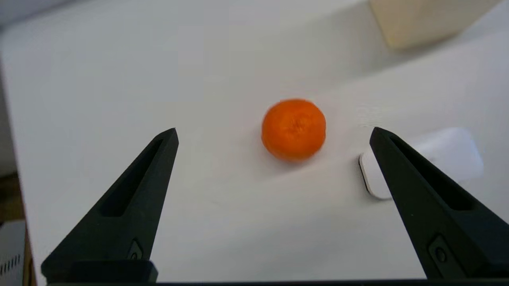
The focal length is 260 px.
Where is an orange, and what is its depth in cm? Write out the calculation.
Position in the image: (294, 129)
Edges: (261, 130), (325, 130)
Size in the image = 325 − 261 = 64 px
True size ≈ 6.8 cm
Depth = focal length × true size / size in the image = 260 × 6.8 / 64 = 27.6 cm
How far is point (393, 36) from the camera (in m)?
0.325
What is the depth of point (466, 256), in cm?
6.7
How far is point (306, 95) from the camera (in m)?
0.341
